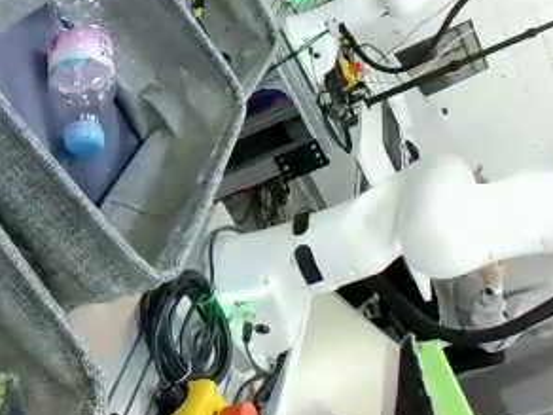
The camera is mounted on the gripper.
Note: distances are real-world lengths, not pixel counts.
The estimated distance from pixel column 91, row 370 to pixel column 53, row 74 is 26.5 cm.
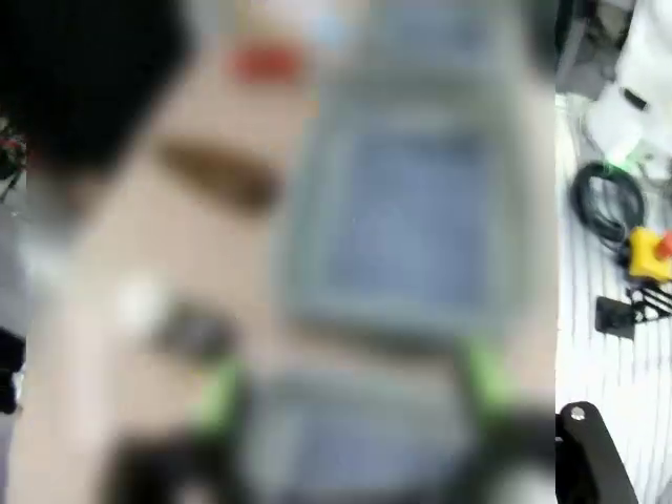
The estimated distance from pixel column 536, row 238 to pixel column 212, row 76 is 55.2 cm.
